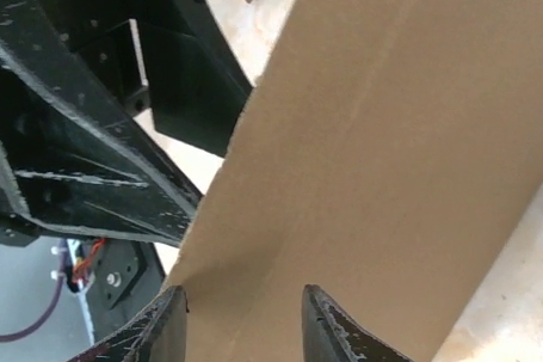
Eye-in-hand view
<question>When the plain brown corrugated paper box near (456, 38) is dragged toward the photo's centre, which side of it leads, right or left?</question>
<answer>left</answer>
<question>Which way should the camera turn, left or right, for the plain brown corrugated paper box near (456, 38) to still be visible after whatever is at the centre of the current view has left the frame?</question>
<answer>right</answer>
